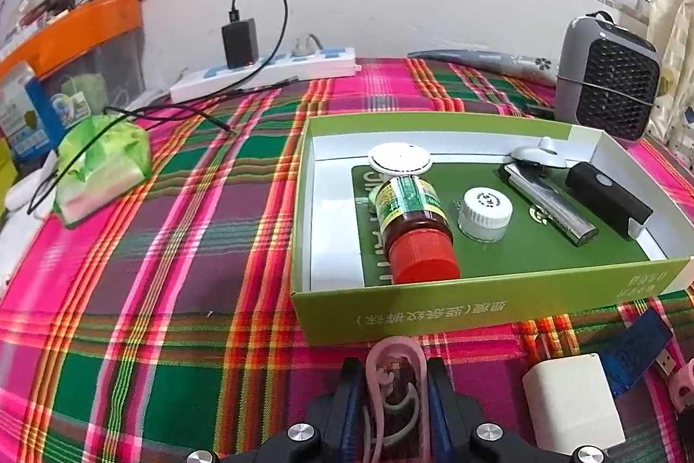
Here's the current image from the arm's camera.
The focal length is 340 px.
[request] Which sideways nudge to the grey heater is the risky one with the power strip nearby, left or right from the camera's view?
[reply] left
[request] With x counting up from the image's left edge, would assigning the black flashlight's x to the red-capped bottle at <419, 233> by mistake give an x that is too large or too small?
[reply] too large
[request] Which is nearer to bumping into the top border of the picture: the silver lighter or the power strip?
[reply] the power strip
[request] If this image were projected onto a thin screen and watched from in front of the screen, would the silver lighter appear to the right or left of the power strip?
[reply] right
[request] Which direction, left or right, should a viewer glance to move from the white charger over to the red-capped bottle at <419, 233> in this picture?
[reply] left
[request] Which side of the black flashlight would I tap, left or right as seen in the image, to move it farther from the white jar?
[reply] left
